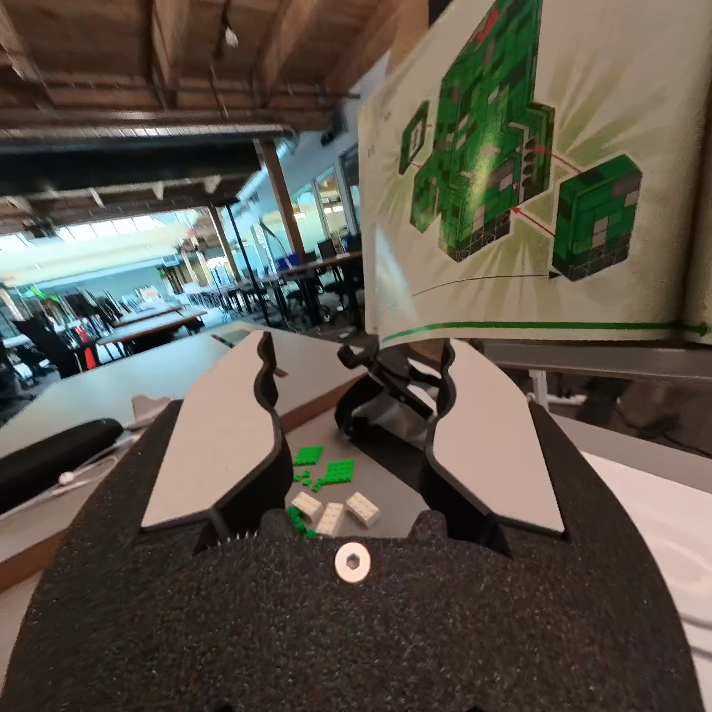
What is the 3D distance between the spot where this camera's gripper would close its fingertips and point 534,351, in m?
0.09

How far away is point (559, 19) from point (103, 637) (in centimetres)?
23.4

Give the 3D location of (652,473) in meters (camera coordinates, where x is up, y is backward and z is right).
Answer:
(-0.099, -0.252, 0.251)

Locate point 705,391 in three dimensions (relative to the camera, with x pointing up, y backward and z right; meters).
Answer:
(-0.150, -1.253, 1.466)

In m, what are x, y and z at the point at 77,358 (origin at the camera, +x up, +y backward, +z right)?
(-0.021, -2.617, -2.442)

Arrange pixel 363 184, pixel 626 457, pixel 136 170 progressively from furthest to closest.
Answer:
1. pixel 136 170
2. pixel 626 457
3. pixel 363 184

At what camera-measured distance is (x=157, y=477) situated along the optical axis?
6.6cm

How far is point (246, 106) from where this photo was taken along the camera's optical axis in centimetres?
433.2

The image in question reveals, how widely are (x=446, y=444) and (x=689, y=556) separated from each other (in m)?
0.24

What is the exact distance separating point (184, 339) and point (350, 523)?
1.36m

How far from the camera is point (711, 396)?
4.019 feet

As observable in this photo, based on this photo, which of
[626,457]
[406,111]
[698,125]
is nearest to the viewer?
[698,125]

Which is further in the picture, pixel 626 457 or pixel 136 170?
pixel 136 170

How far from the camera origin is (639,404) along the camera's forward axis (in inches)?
50.50

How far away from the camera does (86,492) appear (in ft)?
1.27

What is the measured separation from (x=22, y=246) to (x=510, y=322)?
751.2 centimetres

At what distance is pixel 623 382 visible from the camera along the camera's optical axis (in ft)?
4.47

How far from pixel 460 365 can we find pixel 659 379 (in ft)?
0.31

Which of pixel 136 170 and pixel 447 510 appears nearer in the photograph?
pixel 447 510

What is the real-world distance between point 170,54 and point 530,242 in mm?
4542

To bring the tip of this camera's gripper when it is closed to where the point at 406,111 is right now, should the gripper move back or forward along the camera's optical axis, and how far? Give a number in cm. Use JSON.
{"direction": "forward", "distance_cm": 5.1}

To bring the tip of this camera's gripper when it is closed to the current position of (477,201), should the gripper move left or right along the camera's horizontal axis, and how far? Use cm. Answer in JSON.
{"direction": "right", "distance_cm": 6.5}

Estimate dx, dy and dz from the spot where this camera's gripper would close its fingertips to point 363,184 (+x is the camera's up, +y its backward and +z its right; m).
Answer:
(0.131, -0.103, 0.006)

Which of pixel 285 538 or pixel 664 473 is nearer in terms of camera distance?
pixel 285 538

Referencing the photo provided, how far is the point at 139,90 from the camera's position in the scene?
12.132 feet

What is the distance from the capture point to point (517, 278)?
0.482ft

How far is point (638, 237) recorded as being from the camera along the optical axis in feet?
0.39
